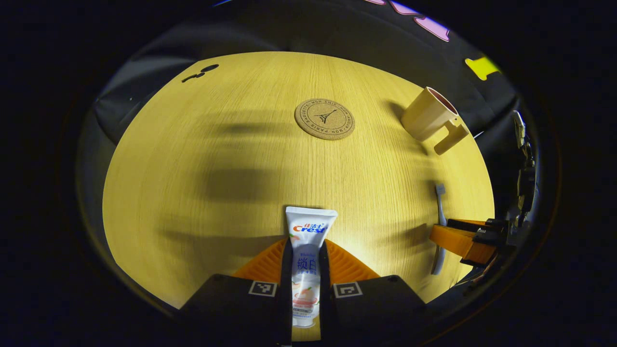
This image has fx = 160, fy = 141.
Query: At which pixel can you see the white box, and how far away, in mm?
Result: This image doesn't seem to have a white box in it.
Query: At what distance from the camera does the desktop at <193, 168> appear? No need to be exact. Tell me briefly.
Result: That's 150 millimetres.
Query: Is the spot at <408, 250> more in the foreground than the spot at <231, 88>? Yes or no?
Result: yes
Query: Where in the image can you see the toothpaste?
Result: <308, 250>
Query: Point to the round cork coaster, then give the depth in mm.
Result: <324, 119>, 208 millimetres
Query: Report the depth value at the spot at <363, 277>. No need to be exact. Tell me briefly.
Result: Estimated at 77 millimetres.
